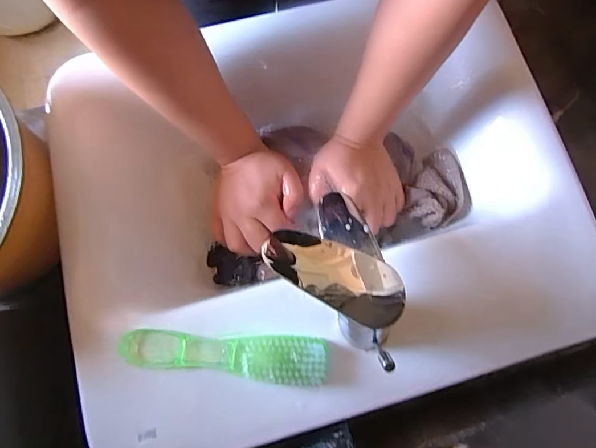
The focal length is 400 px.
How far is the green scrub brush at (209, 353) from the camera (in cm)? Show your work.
Opposite edges: (118, 345), (327, 363)
Real size across the line of sight ≈ 19.4 cm
Size in the image = √((327 − 118)² + (363 − 345)²) = 210 px
Depth = focal length × real size / size in the image = 400 × 19.4 / 210 = 37.0 cm
